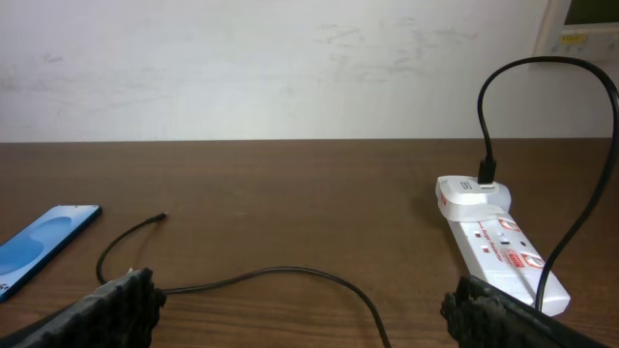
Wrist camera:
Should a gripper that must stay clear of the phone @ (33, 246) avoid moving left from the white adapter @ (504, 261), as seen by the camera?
yes
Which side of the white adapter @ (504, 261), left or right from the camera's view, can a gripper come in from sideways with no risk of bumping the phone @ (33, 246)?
right
